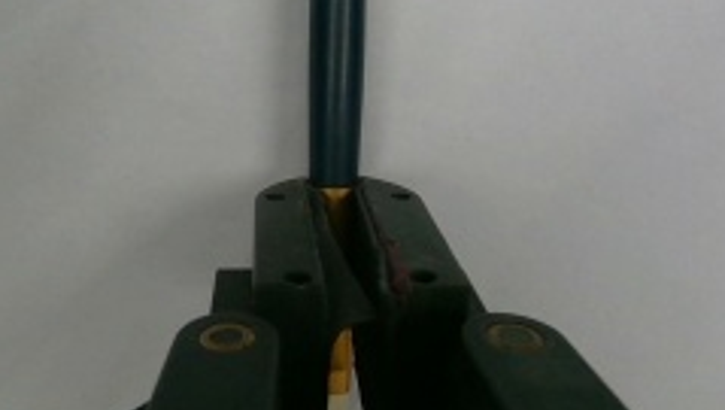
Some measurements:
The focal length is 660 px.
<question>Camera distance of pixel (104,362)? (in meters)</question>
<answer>roughly 0.109 m</answer>
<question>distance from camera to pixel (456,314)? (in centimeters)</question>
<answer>roughly 7.9 cm</answer>
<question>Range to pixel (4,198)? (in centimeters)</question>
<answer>roughly 10.0 cm</answer>
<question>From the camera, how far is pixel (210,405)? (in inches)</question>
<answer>roughly 2.4 in</answer>
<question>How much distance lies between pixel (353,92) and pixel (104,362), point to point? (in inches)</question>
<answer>roughly 2.5 in</answer>
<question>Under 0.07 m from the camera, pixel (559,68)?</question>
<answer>no</answer>
